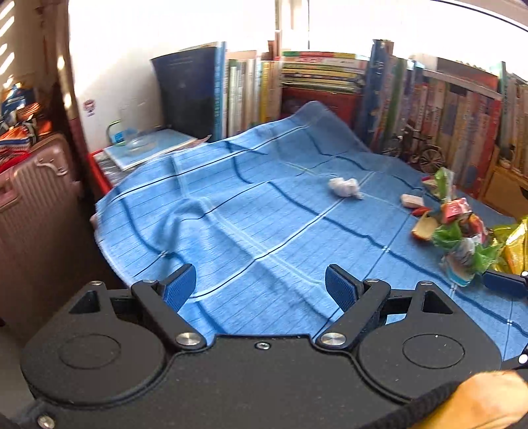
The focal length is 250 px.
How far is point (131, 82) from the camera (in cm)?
48.9
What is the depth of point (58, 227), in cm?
45.5
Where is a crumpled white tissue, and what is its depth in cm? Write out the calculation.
Location: (345, 187)
Opposite edges: (328, 186), (360, 189)
Apparent size = sqrt((360 - 328)^2 + (189 - 186)^2) = 32 px
Actual size ≈ 5.3 cm
Depth = focal length * actual size / apparent size = 250 * 5.3 / 32 = 41.4 cm
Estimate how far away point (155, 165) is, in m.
0.337
